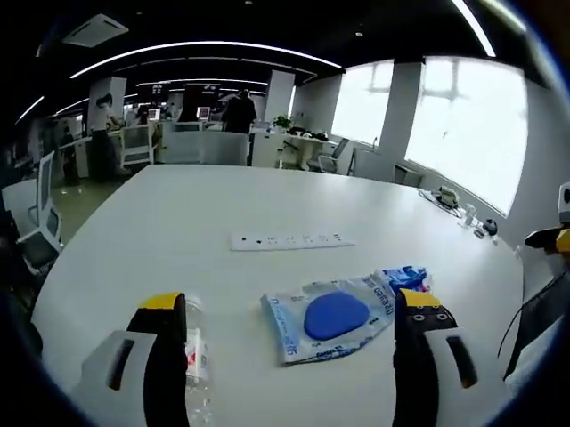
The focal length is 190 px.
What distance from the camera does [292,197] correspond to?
0.639m

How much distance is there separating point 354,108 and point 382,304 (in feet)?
13.346

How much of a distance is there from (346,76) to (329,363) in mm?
4902

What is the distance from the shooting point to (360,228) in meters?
0.531

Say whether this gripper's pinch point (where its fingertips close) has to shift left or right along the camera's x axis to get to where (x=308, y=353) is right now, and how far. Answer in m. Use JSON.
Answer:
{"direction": "right", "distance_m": 0.025}

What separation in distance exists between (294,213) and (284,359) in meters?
0.407

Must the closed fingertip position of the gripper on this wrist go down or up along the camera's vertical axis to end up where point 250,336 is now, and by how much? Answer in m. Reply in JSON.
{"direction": "down", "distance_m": 0.116}

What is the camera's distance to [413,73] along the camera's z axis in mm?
1819

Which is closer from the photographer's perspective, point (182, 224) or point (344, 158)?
point (182, 224)

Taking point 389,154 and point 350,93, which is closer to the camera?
point 389,154

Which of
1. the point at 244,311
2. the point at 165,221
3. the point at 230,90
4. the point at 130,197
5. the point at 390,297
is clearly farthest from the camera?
the point at 230,90

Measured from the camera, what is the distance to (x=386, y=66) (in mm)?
2345

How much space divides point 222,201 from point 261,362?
445 mm

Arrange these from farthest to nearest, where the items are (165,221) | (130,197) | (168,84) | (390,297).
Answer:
(168,84) → (130,197) → (165,221) → (390,297)

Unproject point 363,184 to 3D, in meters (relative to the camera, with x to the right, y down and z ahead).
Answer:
(0.406, -0.150, 0.983)

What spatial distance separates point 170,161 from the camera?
807 millimetres

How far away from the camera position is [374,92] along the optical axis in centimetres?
277.8

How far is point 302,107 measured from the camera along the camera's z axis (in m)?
5.459

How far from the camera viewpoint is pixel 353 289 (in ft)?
0.962

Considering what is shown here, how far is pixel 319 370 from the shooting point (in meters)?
0.174

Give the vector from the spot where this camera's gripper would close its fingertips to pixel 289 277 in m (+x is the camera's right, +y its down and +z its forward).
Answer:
(0.000, 0.066, 0.197)

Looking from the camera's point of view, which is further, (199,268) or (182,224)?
(182,224)

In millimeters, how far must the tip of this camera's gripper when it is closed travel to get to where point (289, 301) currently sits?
154

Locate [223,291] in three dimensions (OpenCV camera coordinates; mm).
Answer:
(-107, 126, 265)

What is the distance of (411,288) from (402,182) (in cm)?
198.6

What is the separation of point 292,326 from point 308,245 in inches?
8.44

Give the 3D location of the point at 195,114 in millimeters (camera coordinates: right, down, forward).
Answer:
(-1282, -1312, 2057)
